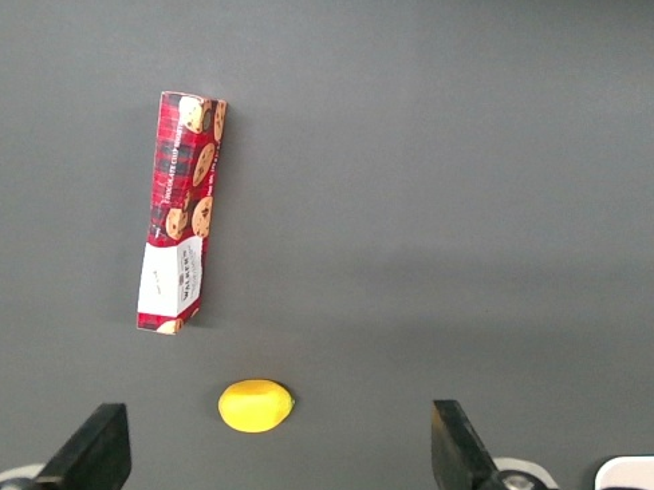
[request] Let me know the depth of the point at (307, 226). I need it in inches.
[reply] around 22.3 in
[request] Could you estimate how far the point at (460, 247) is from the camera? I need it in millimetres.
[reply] around 577 mm
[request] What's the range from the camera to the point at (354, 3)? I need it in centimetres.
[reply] around 51.6 cm
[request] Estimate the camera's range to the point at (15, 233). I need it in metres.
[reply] around 0.550 m
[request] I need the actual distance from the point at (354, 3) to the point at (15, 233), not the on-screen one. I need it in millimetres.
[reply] around 432 mm
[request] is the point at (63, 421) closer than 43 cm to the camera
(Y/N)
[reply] N
